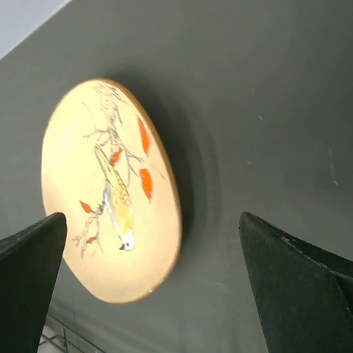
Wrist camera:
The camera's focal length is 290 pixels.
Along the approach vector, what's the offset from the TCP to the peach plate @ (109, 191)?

3.5 in

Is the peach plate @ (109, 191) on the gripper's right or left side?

left

